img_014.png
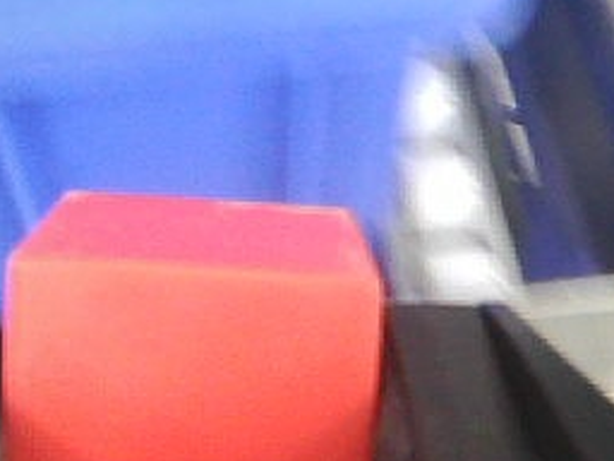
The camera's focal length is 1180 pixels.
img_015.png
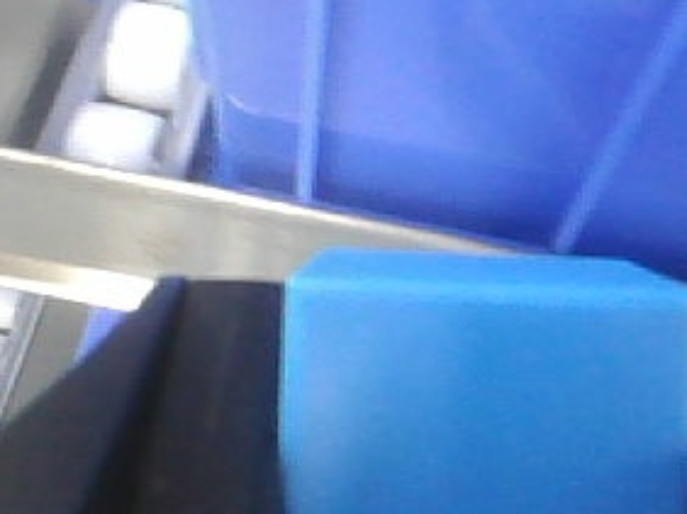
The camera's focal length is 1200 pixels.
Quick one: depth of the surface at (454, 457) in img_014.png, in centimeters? 9.5 centimeters
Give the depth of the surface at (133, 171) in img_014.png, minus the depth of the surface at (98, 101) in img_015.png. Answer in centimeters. -7.3 centimeters
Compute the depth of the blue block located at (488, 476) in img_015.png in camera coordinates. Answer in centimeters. 10.3 centimeters
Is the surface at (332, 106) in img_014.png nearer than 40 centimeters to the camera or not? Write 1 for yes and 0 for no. 1
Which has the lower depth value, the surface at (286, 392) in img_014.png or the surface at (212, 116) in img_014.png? The surface at (286, 392) in img_014.png
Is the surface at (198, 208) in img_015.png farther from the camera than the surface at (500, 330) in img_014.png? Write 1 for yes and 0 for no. 1
